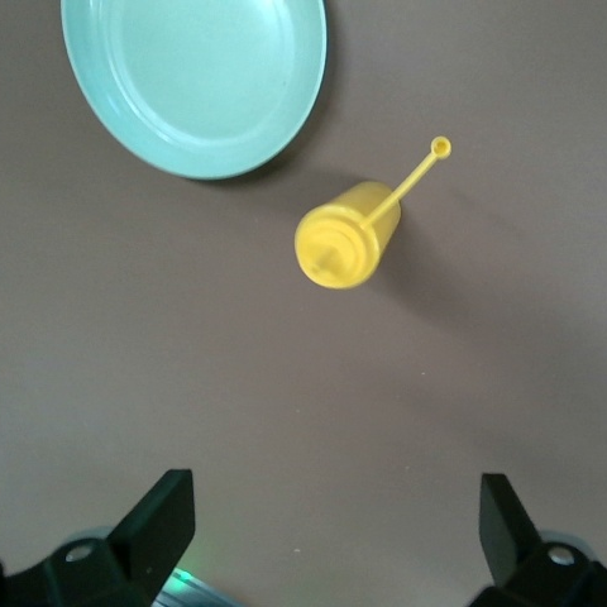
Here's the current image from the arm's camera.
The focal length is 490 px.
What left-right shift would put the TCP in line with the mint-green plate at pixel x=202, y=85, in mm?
Should be 120 mm left.
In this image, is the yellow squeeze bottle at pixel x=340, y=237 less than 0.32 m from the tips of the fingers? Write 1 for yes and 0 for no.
1
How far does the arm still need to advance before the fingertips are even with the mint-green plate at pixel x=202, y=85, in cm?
Something like 24.2 cm.
